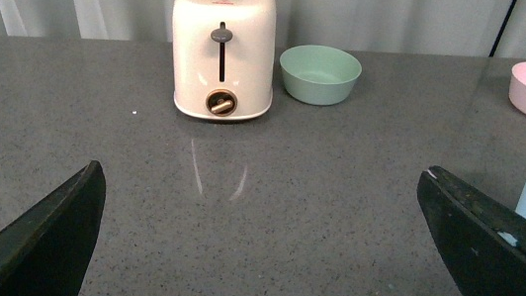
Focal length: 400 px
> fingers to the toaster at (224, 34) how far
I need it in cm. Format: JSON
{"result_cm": 34.9}
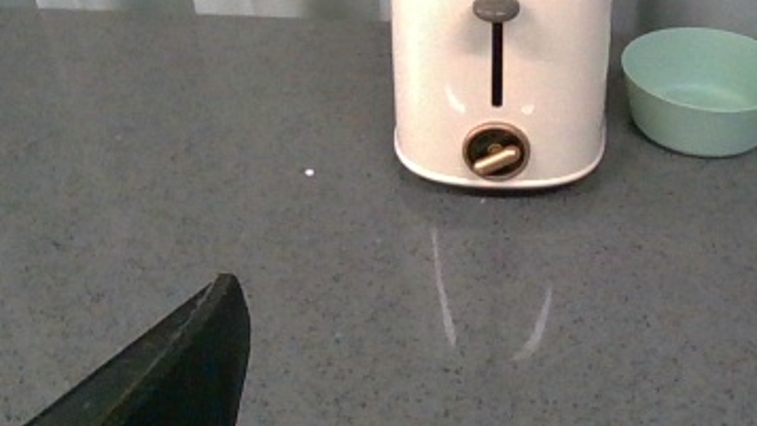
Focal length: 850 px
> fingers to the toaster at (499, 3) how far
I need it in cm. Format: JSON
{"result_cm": 34.4}
